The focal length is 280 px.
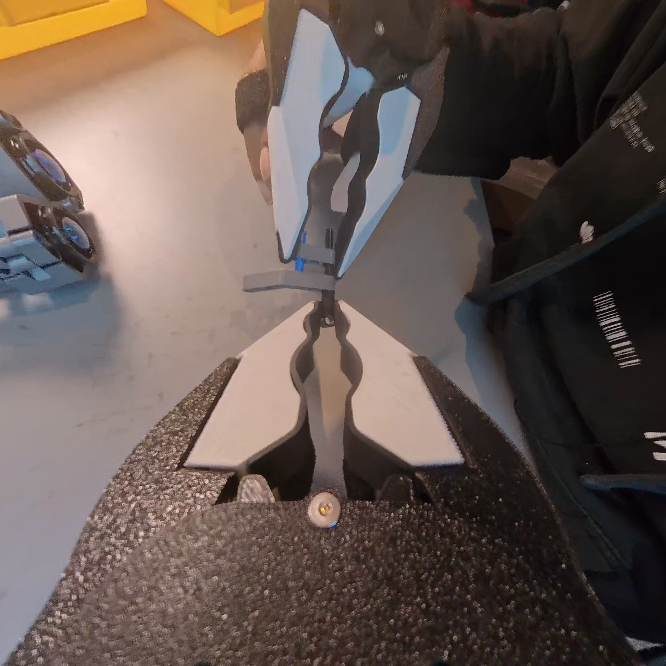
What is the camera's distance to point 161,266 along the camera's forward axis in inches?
6.91

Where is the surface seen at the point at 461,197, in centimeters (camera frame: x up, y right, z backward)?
(14.3, 13.6, -29.6)

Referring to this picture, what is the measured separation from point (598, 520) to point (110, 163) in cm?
37.6

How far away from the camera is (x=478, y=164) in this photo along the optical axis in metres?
0.309

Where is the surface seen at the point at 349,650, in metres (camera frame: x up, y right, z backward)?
(-0.043, 0.002, -0.038)

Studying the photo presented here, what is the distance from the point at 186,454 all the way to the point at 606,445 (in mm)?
207

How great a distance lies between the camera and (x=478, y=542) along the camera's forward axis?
1.89 inches

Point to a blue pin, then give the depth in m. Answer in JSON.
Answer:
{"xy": [298, 265], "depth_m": 0.143}

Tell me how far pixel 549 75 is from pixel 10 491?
463mm

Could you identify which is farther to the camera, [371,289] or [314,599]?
[371,289]

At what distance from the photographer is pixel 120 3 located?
23.7 centimetres

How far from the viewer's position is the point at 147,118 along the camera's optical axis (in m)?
0.217

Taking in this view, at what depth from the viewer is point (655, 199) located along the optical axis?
149mm

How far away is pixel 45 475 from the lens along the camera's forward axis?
123mm

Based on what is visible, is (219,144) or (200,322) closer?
(200,322)

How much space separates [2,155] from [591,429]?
0.330 metres

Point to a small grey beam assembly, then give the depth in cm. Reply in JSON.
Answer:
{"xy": [284, 281], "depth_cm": 13.8}

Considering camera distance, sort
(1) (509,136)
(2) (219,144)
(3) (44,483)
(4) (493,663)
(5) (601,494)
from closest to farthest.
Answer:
1. (4) (493,663)
2. (3) (44,483)
3. (5) (601,494)
4. (2) (219,144)
5. (1) (509,136)

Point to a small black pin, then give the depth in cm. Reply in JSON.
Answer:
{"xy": [327, 317], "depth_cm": 15.0}

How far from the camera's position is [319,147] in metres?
0.130
